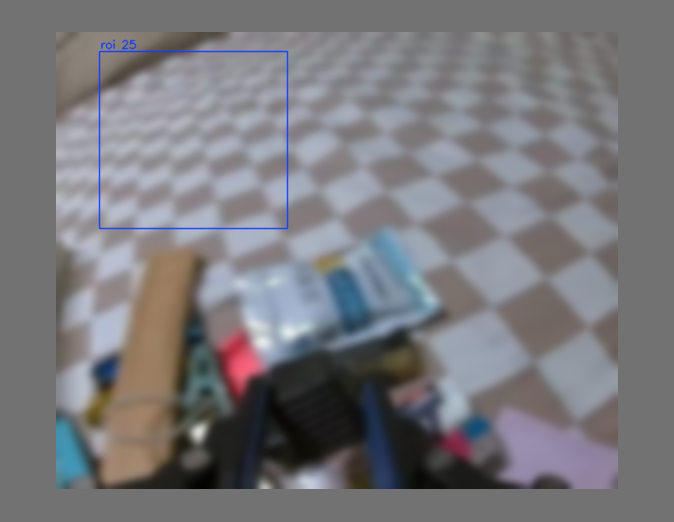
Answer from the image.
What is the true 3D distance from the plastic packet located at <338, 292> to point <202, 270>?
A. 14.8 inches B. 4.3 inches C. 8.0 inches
B
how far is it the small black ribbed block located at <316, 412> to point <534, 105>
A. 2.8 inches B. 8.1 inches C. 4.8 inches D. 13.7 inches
D
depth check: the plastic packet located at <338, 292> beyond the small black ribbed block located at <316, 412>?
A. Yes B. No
A
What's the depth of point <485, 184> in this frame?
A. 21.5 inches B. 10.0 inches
B
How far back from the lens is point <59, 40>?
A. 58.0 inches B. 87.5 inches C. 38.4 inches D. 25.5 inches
D
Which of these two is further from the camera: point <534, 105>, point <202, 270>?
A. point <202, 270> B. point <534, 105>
B
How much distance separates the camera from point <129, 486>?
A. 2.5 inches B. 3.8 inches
A
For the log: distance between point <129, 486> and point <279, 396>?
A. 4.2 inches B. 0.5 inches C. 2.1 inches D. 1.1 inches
C
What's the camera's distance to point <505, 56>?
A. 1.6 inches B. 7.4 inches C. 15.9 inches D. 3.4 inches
C
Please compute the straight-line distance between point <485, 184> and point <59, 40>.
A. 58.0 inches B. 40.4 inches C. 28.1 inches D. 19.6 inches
B
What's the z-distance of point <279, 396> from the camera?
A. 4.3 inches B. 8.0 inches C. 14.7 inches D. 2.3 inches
A
